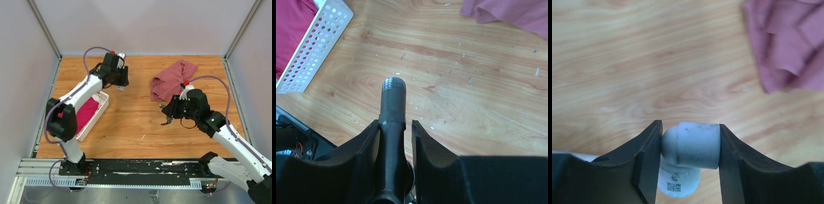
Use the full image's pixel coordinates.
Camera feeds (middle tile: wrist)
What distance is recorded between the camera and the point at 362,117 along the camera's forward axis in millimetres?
401

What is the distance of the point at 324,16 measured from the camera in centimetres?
36.9

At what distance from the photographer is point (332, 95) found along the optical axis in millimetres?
448

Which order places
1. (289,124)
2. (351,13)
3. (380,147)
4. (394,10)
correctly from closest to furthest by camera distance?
(380,147) → (394,10) → (351,13) → (289,124)

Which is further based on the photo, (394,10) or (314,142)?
(314,142)

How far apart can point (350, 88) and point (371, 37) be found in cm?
12.5

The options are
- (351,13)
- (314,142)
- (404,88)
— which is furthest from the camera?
(314,142)

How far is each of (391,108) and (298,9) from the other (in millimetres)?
419

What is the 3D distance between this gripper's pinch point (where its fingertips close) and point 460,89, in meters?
0.185

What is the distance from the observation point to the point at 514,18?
0.244 metres

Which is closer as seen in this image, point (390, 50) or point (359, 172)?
point (359, 172)

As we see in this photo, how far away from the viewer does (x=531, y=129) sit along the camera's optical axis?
0.848 ft

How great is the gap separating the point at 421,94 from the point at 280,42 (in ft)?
1.340

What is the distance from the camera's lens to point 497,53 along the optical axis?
28.0cm

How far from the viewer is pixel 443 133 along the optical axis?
0.315m

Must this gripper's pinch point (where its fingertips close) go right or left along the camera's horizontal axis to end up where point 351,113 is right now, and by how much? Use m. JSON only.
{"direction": "left", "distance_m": 0.126}

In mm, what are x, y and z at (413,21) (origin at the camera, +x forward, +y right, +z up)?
(347, 3, 154)

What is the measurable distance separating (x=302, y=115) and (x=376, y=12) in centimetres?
34.9

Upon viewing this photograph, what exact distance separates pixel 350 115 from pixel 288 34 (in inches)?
10.57

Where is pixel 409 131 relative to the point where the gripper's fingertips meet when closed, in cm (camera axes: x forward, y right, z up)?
(19.8, 0.8, -3.8)

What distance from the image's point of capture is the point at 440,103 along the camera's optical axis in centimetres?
31.9

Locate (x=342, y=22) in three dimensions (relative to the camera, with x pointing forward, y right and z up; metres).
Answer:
(0.410, -0.160, 0.183)

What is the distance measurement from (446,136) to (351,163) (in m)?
0.265

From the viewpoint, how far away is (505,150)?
273 mm

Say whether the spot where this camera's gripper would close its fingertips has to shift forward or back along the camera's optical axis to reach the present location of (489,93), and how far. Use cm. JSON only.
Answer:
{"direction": "forward", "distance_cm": 13.5}

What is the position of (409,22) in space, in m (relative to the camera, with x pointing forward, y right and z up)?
(0.351, -0.006, 0.154)

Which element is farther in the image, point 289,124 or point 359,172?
point 289,124
